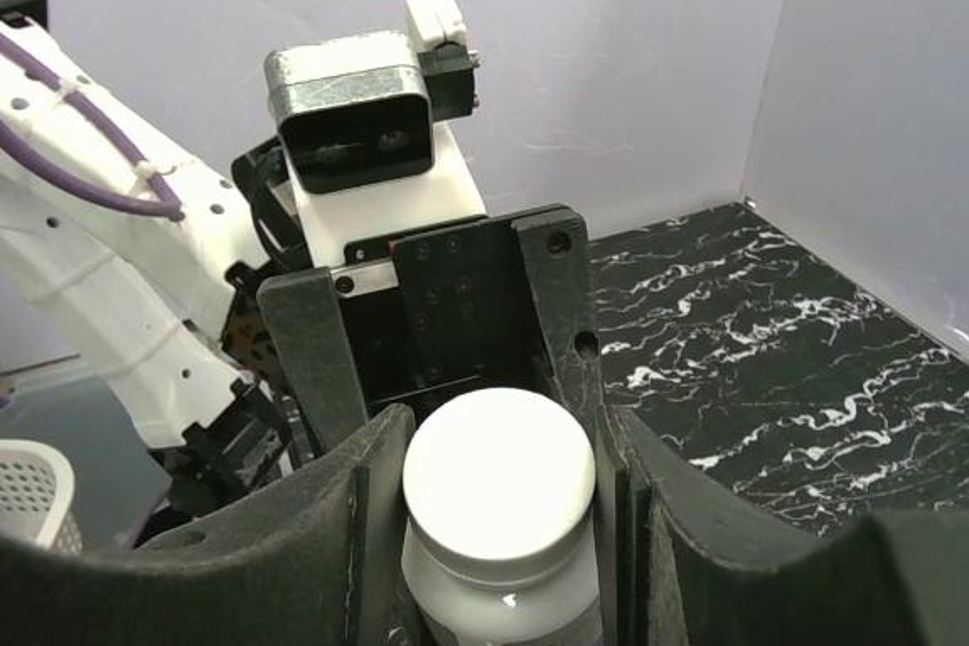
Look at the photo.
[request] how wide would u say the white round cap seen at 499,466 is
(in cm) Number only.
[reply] 3.7
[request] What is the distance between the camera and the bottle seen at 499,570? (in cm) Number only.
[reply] 12.5
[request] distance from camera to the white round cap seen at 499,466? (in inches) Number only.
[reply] 5.2
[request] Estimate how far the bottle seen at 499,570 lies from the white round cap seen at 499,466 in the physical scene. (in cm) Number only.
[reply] 2.0
